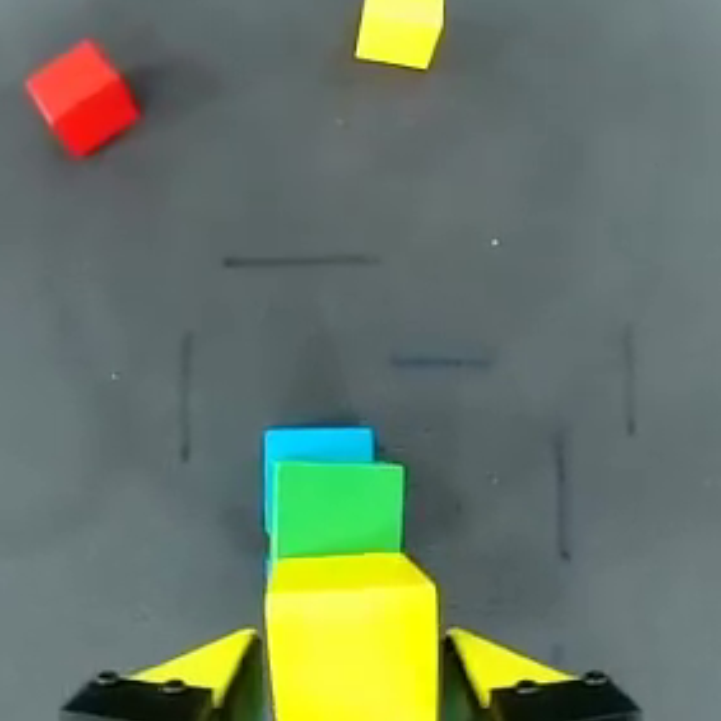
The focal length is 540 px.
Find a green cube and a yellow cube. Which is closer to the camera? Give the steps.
Green cube: pixel (335, 505), depth ≈ 11.5 cm
Yellow cube: pixel (401, 14), depth ≈ 15.3 cm
Comparison: 11.5 < 15.3
Answer: green cube
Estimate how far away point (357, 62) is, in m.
0.178
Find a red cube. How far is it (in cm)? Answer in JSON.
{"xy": [85, 103], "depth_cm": 14.2}
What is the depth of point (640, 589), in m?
0.183
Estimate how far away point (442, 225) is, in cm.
17.9
